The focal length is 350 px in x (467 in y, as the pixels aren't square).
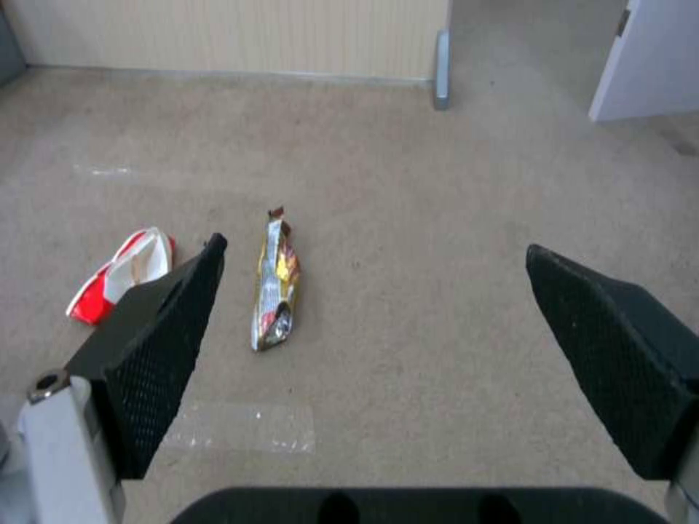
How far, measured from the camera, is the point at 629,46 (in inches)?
32.49

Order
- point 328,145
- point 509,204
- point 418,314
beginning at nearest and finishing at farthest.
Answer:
1. point 418,314
2. point 509,204
3. point 328,145

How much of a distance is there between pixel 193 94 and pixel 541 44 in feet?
3.872

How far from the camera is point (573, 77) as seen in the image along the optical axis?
109.8 cm

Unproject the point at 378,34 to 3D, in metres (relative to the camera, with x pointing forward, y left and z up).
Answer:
(0.991, -0.077, 0.481)

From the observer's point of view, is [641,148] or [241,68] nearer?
[641,148]

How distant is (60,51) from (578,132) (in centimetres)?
146.1

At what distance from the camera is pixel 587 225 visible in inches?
26.22

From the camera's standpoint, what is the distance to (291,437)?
1.391 ft

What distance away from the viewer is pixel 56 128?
870 millimetres

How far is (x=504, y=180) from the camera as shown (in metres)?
0.751

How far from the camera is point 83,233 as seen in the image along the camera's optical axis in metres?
0.640

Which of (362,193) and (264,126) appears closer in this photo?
(362,193)

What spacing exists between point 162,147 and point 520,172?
31.72 inches

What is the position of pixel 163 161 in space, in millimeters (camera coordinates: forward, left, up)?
(781, 413, 169)

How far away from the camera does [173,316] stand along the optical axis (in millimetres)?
86

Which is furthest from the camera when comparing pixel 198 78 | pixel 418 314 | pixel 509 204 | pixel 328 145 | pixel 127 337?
pixel 198 78

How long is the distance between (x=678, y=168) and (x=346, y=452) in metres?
0.888

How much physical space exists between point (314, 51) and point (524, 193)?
64.8 cm

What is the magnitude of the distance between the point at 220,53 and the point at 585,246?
998 mm

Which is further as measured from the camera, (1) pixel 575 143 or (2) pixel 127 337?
(1) pixel 575 143

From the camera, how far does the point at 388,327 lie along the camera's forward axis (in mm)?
522

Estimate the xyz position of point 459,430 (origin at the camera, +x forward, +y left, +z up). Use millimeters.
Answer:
(431, -131, -151)
